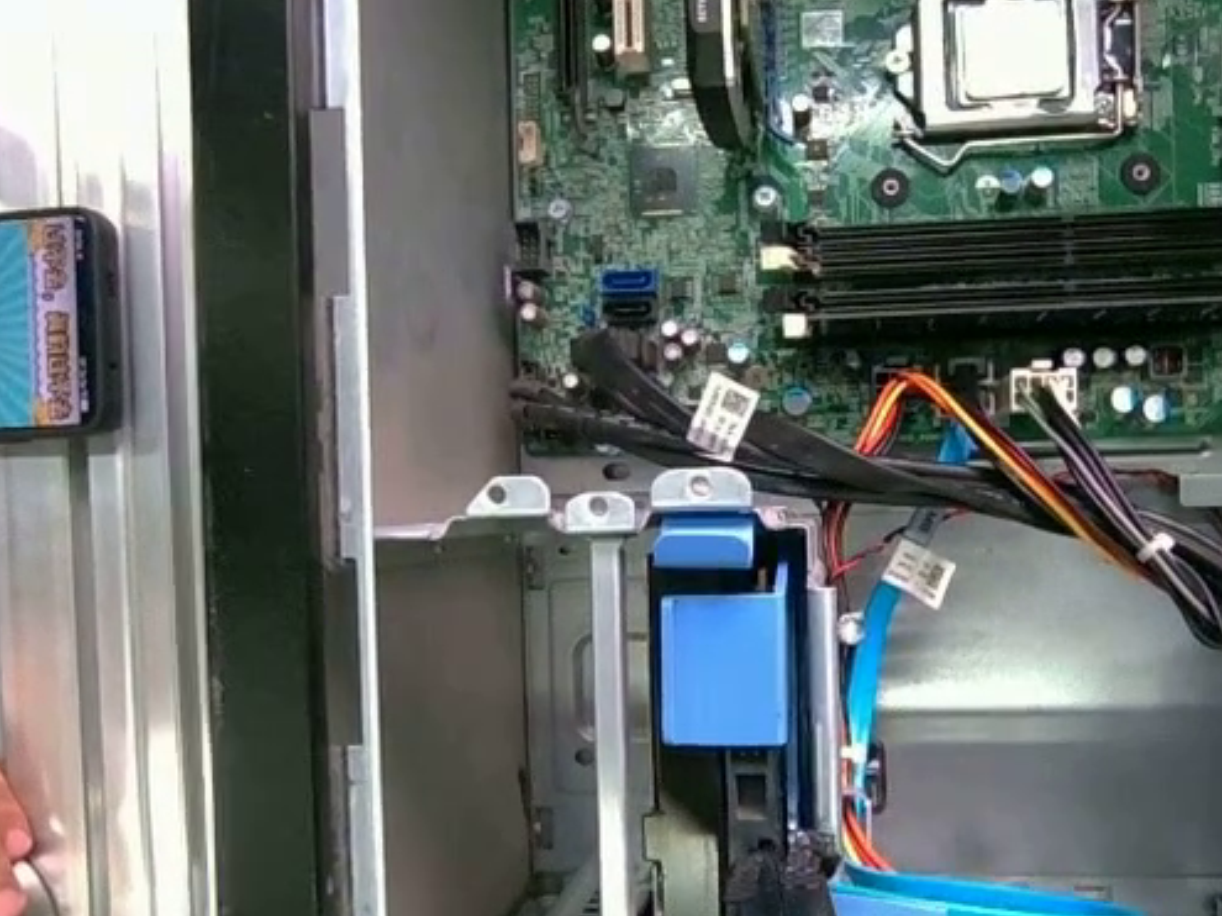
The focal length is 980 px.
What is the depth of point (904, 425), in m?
0.295
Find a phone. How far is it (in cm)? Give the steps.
Location: (23, 282)
Edges: (24, 213), (24, 438)
Size in the image = 438 − 213 = 225 px
Physical size ≈ 7.9 cm
Distance from the camera = focal length × physical size ÷ size in the image = 980 × 7.9 ÷ 225 = 34.4 cm
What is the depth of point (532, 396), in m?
0.278
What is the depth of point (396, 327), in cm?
21.9
